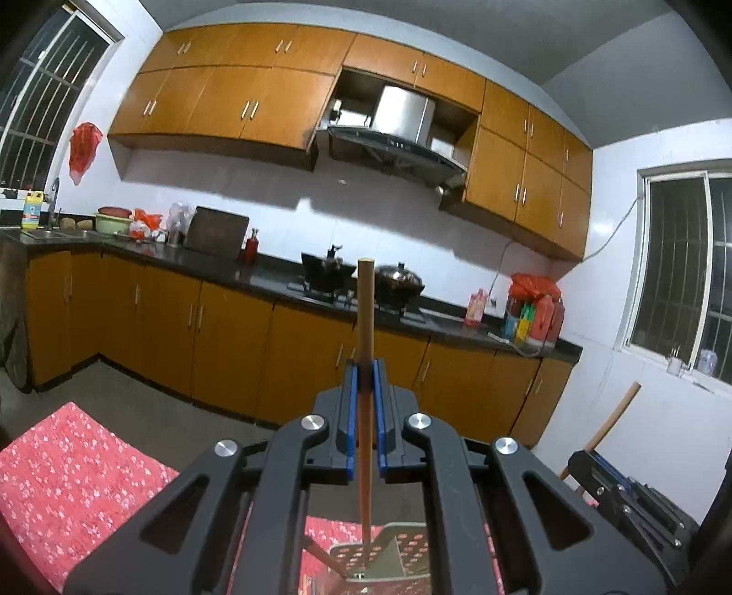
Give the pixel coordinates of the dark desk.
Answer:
(219,266)

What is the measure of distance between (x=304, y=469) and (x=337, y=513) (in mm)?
1208

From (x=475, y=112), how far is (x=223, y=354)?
2.01 metres

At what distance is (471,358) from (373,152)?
49.03 inches

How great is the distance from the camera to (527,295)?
178.8 centimetres

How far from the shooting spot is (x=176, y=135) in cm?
122.7

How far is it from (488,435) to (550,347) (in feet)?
2.51

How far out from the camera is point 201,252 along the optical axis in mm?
1560

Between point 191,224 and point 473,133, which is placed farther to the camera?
point 191,224

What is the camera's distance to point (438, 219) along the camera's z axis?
183.6cm

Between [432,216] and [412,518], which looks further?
[432,216]

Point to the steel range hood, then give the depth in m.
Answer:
[402, 124], 1.412 m

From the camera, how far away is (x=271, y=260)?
5.672 feet

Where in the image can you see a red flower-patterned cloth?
[68,476]

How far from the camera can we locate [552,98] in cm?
138.6

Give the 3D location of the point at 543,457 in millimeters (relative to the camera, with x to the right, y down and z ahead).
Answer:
(1283, 1144, 1487)

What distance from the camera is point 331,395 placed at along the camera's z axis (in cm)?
9.3

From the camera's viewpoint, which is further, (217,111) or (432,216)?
(432,216)

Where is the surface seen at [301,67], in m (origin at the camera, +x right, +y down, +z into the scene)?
(-0.380, -1.369, 1.221)

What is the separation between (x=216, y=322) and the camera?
1.21 meters
